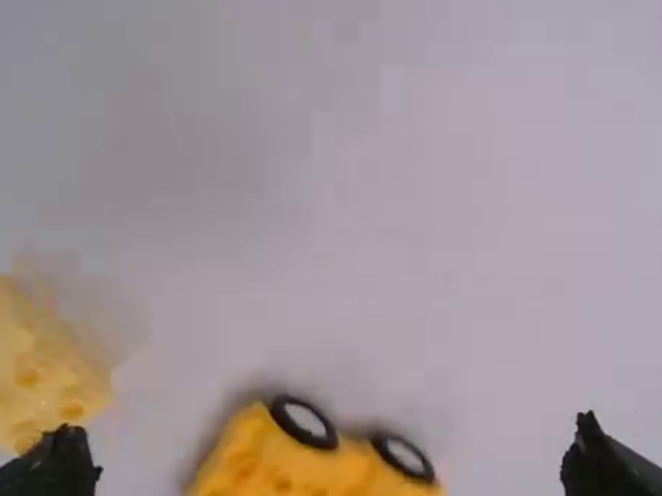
how far ahead of the gripper tips is the block at (x=12, y=372) along its axis
Measure in m. Round it.
=> 0.06 metres in the pointing direction.
Tell me whether the block at (x=12, y=372) is left or right of the end effector.
=> It's left for the block at (x=12, y=372).
